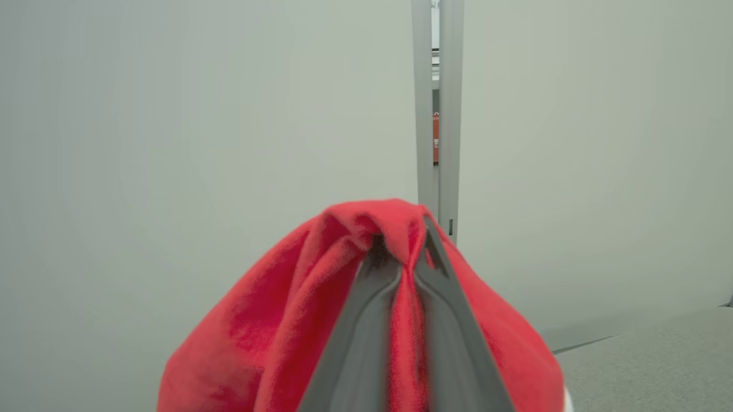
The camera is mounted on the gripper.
How much further away from here is point (615, 270) than point (672, 128)? Just about 0.111 meters.
Estimate the true distance between point (514, 127) and point (589, 252). My estimate is 0.368 meters.
Estimate the camera's range to point (589, 252). Close to 0.726 meters.
What's the 3D distance point (489, 217) to point (299, 48)? Roughly 0.452 meters in a straight line.
If I'm looking through this camera, how far away is point (514, 127)? It's about 0.596 meters away.
